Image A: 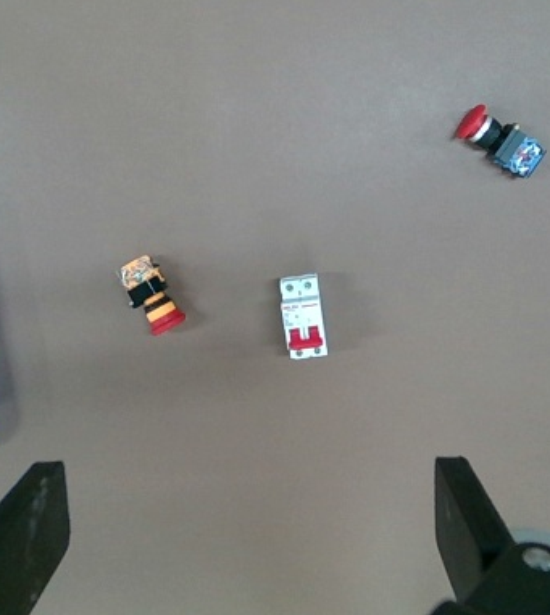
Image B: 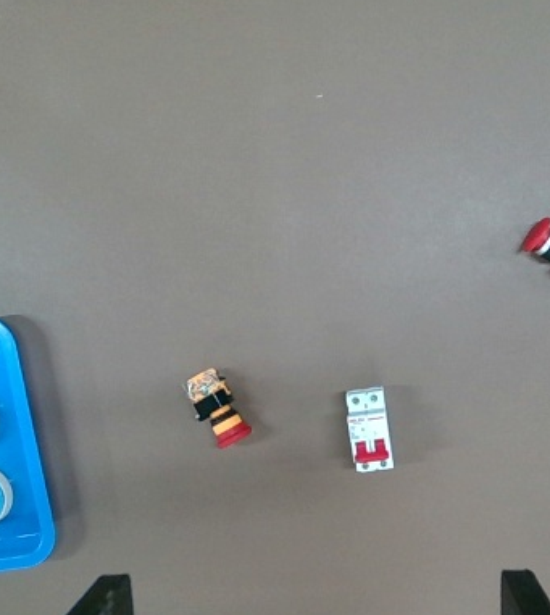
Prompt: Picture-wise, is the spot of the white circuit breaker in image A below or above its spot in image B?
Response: Above.

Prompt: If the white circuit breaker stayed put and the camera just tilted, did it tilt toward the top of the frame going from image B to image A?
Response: No.

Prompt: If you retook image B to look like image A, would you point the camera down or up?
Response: Down.

